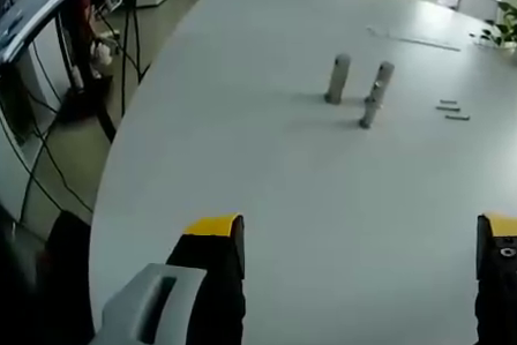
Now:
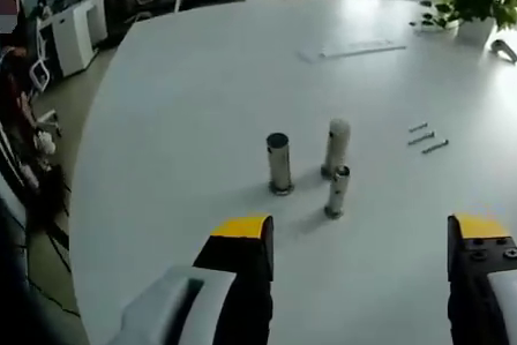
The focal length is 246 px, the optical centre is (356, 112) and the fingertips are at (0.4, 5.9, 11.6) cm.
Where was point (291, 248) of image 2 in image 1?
[327, 135]
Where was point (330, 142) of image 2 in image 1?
[378, 74]
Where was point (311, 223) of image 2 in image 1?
[347, 125]
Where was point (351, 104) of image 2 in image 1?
[401, 71]
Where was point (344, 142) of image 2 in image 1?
[388, 77]
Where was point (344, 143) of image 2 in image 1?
[388, 78]
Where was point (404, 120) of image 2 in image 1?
[439, 94]
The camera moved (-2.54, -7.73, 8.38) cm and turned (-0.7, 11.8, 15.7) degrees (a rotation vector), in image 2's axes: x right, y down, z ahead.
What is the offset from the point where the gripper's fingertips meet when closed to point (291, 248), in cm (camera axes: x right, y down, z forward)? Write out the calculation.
Same point in image 1: (327, 135)
Lens distortion: too large to triangulate
Depth by eye ≈ 18.3 cm
Right of the camera ≈ -5.6 cm
Down from the camera ≈ 11.8 cm
From the fingertips = (right, down, depth) - fingertips = (-5.6, 11.8, 18.3) - (0.4, 5.9, 11.6) = (-6.0, 5.9, 6.7) cm
Would closing now pinch that exact spot? no
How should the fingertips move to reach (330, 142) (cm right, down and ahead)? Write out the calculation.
Same point in image 1: (378, 74)
Lens distortion: small
Corrected for the turn = (378, 74) rotated by (0.7, -11.8, -15.7) degrees = (316, 73)
Parallax in y = 73 - 142 = -69 px
Pixels from centre = 73 - 112 = -39 px
Depth = (focal length · move down - pixels from centre · move ahead) / parallax = (246 · (-7.73) - (-39) · 8.38) / (-69) = (-1901.58 - (-326.82)) / (-69) = -1574.76 / (-69) = 22.8 cm
Right of the camera = (x - centre x) · depth / focal length = (330 - 356) · 22.8 / 246 = -2.4 cm
Down from the camera = (y - centre y) · depth / focal length = (142 - 112) · 22.8 / 246 = 2.8 cm
From the fingertips = (right, down, depth) - fingertips = (-2.4, 2.8, 22.8) - (0.4, 5.9, 11.6) = (-2.8, -3.1, 11.2) cm
Would closing now pinch that exact spot? no
